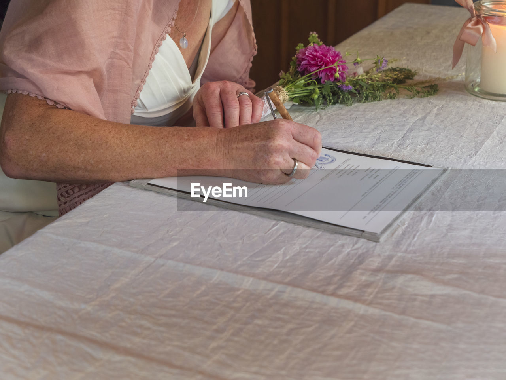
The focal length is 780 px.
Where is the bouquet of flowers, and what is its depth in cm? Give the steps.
Position in the image: (335, 79)
Opposite edges: (280, 73), (437, 85)
Apparent size = √((437 − 280)² + (85 − 73)²) = 157 px
Physical size ≈ 19.4 cm
Distance = focal length × physical size ÷ apparent size = 780 × 19.4 ÷ 157 = 96.4 cm
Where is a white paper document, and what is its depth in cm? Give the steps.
Position in the image: (325, 190)
Opposite edges: (147, 184), (442, 172)
Apparent size = √((442 − 147)² + (184 − 172)²) = 295 px
Physical size ≈ 27.3 cm
Distance = focal length × physical size ÷ apparent size = 780 × 27.3 ÷ 295 = 72.2 cm
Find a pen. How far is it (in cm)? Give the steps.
Position in the image: (280, 109)
Opposite edges: (267, 89), (319, 168)
Apparent size = √((319 − 267)² + (168 − 89)²) = 95 px
Physical size ≈ 9.9 cm
Distance = focal length × physical size ÷ apparent size = 780 × 9.9 ÷ 95 = 81.3 cm
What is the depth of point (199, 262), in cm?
62.9
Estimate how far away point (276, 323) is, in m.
0.572
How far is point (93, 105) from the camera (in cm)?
78.1
